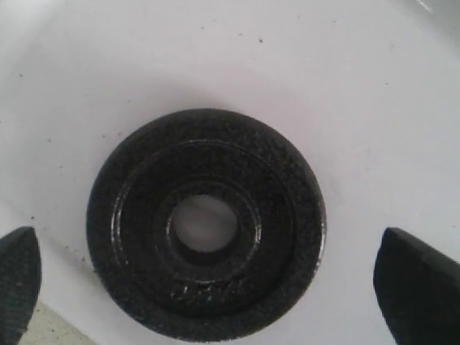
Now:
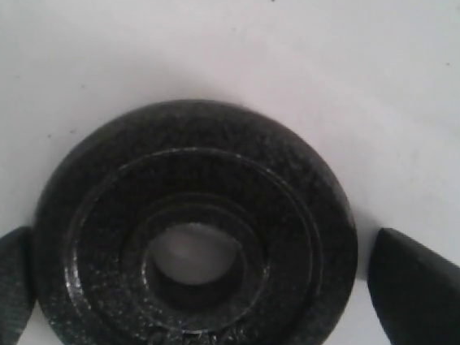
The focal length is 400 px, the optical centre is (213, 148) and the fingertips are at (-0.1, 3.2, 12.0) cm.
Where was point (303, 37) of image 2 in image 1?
[284, 66]
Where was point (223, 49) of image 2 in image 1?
[227, 75]
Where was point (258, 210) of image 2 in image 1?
[251, 187]
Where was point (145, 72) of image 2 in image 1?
[171, 91]
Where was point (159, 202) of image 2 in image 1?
[180, 180]
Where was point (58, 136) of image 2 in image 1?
[109, 137]
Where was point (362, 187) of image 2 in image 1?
[329, 174]
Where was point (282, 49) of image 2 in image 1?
[269, 74]
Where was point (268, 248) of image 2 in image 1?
[259, 216]
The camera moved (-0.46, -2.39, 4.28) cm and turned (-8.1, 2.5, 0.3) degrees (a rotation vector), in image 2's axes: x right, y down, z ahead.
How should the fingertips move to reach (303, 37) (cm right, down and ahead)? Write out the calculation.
In image 1: (284, 66)
Lens distortion: small
Without the rotation = (284, 66) rotated by (8.1, -2.5, -0.3) degrees = (268, 5)
Disparity in x = 268 - 303 = -35 px
Pixels from centre = 268 - 213 = 55 px
Depth = (focal length * move right - pixels from centre * move ahead) / disparity = (400 * (-0.46) - 55 * 4.28) / (-35) = (-184 - 235.4) / (-35) = -419.4 / (-35) = 12.0 cm
Right of the camera = (x - centre x) * depth / focal length = (303 - 213) * 12.0 / 400 = 2.7 cm
Down from the camera = (y - centre y) * depth / focal length = (37 - 148) * 12.0 / 400 = -3.3 cm
Offset = (right, down, depth) - fingertips = (2.7, -3.3, 12.0) - (-0.1, 3.2, 12.0) = (2.8, -6.5, 0.0) cm
Would closing now pinch that exact spot? no
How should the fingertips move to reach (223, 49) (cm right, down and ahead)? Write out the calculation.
In image 1: (227, 75)
Lens distortion: small
Without the rotation = (227, 75) rotated by (8.1, -2.5, -0.3) degrees = (209, 15)
Disparity in y = 15 - 49 = -34 px
Pixels from centre = 15 - 148 = -133 px
Depth = (focal length * move down - pixels from centre * move ahead) / disparity = (400 * (-2.39) - (-133) * 4.28) / (-34) = (-956 - (-569.24)) / (-34) = -386.76 / (-34) = 11.4 cm
Right of the camera = (x - centre x) * depth / focal length = (223 - 213) * 11.4 / 400 = 0.3 cm
Down from the camera = (y - centre y) * depth / focal length = (49 - 148) * 11.4 / 400 = -2.8 cm
Offset = (right, down, depth) - fingertips = (0.3, -2.8, 11.4) - (-0.1, 3.2, 12.0) = (0.4, -6.0, -0.6) cm
Would closing now pinch that exact spot? no
